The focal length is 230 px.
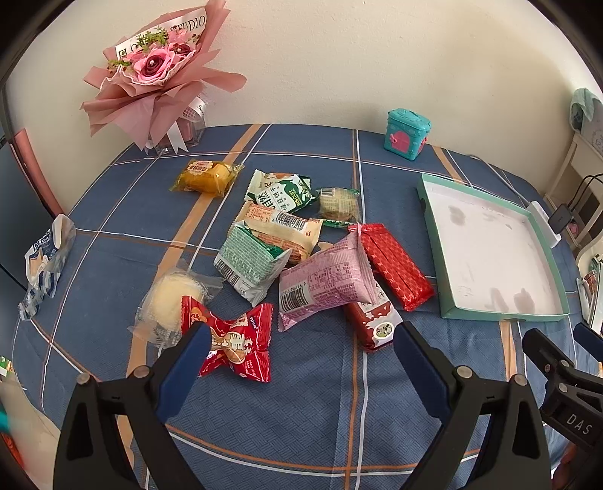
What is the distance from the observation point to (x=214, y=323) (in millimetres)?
178

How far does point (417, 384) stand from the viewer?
7.8cm

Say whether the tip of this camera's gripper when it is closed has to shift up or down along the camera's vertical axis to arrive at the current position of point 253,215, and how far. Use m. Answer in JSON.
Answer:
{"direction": "up", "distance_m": 0.084}

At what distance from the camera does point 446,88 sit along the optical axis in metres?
0.334

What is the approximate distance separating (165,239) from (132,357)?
16.3cm

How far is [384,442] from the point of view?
14.7 centimetres

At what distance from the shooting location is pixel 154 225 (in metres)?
0.299

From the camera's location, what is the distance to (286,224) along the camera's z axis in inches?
9.77

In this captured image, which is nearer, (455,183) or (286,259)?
(286,259)

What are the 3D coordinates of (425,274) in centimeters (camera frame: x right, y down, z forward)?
(15.0, 1.9, 24.9)

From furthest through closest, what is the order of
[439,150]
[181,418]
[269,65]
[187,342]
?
[439,150] → [269,65] → [181,418] → [187,342]

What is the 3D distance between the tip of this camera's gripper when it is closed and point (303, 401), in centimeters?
10.0

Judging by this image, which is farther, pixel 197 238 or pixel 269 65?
pixel 269 65

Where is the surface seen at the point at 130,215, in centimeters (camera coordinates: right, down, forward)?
(-29.1, -7.5, 31.6)

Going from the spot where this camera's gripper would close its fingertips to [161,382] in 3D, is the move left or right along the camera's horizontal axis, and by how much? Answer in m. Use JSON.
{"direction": "left", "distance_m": 0.047}

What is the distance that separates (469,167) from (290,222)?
0.472 m

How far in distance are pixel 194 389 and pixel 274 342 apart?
0.305 feet

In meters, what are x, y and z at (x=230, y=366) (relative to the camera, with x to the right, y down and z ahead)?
(-0.059, 0.090, 0.174)

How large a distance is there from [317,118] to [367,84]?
14.6 cm

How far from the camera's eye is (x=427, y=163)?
15.54 inches

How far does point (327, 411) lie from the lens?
169 millimetres

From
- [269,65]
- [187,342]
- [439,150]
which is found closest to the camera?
[187,342]

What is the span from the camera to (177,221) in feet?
0.986

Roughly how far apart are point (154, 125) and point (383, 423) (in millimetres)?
547

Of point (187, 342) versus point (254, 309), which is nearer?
point (187, 342)

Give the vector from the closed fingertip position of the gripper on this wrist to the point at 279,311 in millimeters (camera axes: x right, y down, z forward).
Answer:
(-19, 14, 81)

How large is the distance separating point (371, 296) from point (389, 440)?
138 mm
